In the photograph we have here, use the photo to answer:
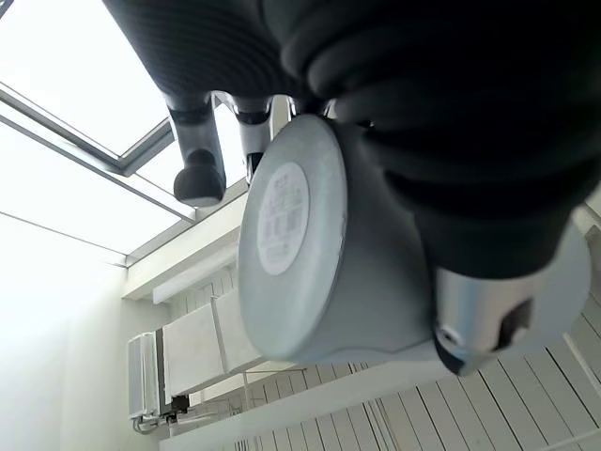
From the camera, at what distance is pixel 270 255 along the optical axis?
96 millimetres

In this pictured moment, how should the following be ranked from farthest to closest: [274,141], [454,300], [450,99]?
[274,141] → [454,300] → [450,99]

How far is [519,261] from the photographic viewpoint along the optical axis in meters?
0.062

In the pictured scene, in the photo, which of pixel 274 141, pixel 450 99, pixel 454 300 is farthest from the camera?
pixel 274 141

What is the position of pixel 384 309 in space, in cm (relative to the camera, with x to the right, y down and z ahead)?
(2.2, 1.9, 8.2)

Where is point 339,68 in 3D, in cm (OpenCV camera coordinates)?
(0.7, -3.5, 5.9)

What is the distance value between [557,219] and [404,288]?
0.037 meters

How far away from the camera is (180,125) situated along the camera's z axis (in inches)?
4.59

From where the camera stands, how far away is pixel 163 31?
0.215ft

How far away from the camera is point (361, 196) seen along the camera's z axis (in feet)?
0.249

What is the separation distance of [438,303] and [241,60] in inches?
3.28

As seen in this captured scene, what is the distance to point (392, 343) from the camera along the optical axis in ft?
0.280

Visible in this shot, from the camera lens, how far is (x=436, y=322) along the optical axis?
0.282 ft

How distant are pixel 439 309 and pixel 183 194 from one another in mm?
107

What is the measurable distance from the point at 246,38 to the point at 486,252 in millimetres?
71

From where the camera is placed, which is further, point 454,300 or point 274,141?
point 274,141

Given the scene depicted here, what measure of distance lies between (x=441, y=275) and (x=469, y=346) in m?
0.024

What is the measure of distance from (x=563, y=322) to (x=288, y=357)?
107 mm

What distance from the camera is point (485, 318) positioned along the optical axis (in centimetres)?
7.4

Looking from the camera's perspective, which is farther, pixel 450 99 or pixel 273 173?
pixel 273 173

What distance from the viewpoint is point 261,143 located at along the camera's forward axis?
0.485 ft

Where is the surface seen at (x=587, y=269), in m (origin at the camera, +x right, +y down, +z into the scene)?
(0.109, 0.010, 0.113)

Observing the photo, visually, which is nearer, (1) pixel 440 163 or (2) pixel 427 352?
(1) pixel 440 163
